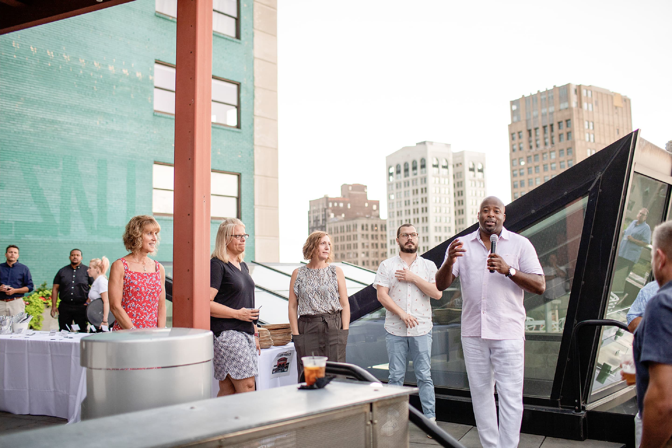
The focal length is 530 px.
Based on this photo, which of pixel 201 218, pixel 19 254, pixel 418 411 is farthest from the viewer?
pixel 19 254

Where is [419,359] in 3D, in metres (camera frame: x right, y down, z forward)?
(0.83, 1.35, 5.32)

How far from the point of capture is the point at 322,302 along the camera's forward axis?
16.7 ft

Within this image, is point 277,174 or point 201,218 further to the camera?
point 277,174

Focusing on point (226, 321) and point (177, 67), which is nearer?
point (177, 67)

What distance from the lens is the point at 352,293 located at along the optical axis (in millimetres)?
10156

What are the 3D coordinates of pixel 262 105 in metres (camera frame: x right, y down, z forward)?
(-2.41, -3.87, 17.44)

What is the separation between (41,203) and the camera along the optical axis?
12477 mm

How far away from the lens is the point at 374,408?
2.19 meters

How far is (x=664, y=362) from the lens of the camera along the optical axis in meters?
1.98

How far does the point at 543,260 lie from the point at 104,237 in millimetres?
11306

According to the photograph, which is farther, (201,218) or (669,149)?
(669,149)

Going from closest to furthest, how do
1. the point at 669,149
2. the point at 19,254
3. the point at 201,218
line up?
the point at 201,218
the point at 669,149
the point at 19,254

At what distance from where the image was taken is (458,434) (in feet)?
16.9

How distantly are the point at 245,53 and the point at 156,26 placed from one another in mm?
3051

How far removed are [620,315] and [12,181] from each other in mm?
12365

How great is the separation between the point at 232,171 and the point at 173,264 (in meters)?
13.1

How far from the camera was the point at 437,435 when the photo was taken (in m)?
2.25

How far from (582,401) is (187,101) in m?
4.20

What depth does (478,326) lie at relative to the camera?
427cm

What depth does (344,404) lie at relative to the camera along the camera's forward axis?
204cm

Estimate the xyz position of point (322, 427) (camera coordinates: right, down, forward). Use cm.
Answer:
(-5, 77, 201)

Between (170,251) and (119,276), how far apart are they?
10.7 metres
